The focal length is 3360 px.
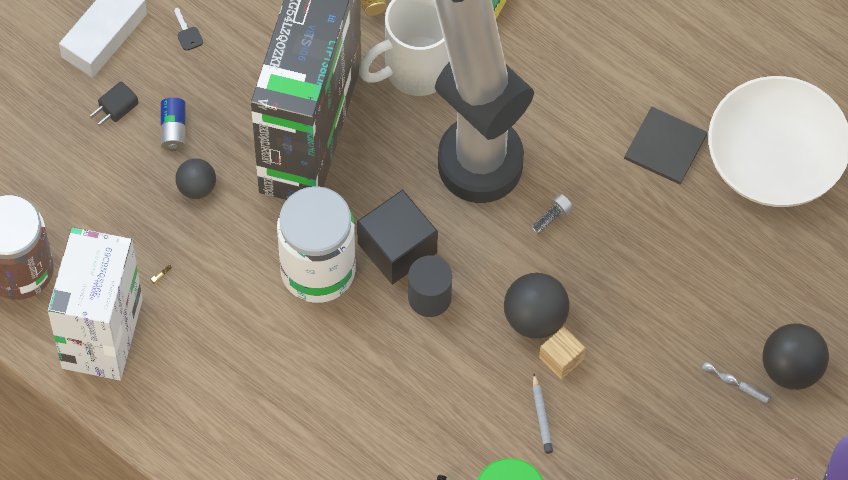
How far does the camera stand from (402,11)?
137.50 inches

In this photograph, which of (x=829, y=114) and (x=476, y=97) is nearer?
(x=476, y=97)

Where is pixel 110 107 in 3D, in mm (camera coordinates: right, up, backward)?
(-327, 138, -3501)

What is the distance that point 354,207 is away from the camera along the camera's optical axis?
3479 millimetres

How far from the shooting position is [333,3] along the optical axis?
10.933ft

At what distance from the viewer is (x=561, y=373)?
11.119 ft

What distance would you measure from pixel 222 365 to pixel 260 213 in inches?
6.80

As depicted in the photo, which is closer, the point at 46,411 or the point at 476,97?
the point at 476,97

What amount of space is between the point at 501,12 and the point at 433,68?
0.440ft

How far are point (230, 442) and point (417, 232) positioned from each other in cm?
28.4

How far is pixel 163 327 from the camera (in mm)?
3423

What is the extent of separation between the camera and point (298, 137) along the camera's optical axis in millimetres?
3333

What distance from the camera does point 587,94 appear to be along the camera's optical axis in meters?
3.534

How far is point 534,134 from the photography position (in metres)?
3.514

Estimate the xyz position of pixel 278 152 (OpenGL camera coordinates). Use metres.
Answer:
(-0.146, 0.088, -3.379)

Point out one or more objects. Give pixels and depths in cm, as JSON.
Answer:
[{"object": "tile", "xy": [665, 145], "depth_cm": 350.3}, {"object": "box", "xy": [304, 93], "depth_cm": 329.2}]

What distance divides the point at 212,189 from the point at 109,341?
239 millimetres

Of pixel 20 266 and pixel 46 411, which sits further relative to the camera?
pixel 46 411
